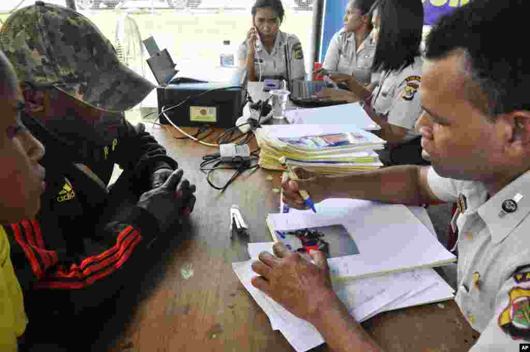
Q: how long is the black printer
A rough figure will do.
A: 14 inches.
Q: How far away from the viewer does the black printer sit? A rough figure will do.
A: 56 inches.
Q: how long is the thing, the pen in hand at (295, 178)
A rough figure will do.
A: 6 inches.
Q: From the image, estimate how long the pile of booklet at (318, 148) really is. A rough figure will do.
A: 13 inches.
